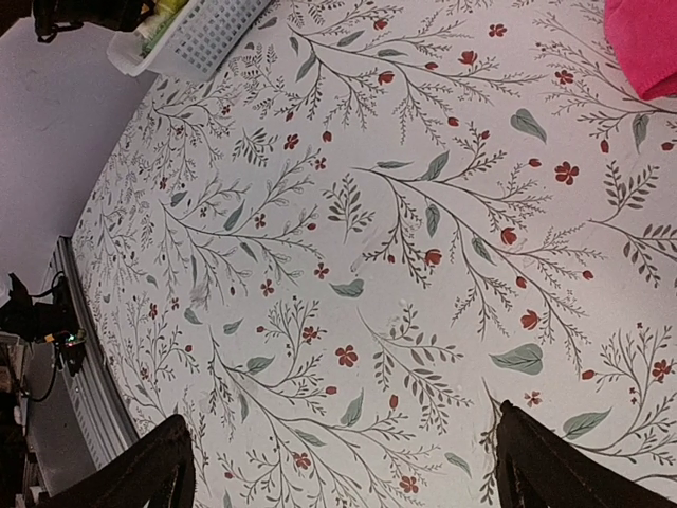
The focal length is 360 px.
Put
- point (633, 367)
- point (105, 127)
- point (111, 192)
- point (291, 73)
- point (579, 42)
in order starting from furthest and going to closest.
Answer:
point (105, 127), point (111, 192), point (291, 73), point (579, 42), point (633, 367)

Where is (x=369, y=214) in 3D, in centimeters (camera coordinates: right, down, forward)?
(2.2, -2.8, 26.9)

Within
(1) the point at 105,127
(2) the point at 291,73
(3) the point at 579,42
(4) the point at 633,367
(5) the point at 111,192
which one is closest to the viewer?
(4) the point at 633,367

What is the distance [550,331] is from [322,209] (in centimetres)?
19.3

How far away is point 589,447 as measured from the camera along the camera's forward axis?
0.162 metres

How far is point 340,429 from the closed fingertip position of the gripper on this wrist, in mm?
170

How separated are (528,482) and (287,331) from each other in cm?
22.8

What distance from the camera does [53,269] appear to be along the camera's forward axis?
0.607m

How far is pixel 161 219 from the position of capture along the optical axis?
1.333 feet

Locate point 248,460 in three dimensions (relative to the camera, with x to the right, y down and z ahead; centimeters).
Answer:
(-8.1, 18.5, 27.6)

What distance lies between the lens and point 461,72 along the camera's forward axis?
0.837ft

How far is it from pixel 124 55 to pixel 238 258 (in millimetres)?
381

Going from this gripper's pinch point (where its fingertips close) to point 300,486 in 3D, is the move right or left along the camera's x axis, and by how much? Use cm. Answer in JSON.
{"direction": "left", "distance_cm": 3.3}

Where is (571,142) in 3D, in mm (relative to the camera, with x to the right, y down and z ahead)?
(159, -75, 205)

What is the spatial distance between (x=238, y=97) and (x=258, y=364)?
0.964ft

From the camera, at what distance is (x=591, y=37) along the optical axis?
0.205m

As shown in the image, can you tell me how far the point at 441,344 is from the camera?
22.4 centimetres

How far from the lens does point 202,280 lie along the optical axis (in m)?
0.345

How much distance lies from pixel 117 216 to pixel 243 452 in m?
0.392

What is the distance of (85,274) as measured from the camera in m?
0.502

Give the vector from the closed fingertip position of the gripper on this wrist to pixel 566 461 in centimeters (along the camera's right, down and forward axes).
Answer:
(4.8, -0.6, -3.4)

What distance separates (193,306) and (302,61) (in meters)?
0.279

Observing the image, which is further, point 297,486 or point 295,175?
point 295,175

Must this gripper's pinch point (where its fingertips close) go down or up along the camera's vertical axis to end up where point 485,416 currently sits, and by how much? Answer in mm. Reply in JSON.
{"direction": "down", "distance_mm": 52}

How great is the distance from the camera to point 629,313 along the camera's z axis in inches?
6.62

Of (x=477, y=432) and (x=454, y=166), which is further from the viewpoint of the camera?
(x=454, y=166)

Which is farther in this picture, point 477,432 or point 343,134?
point 343,134
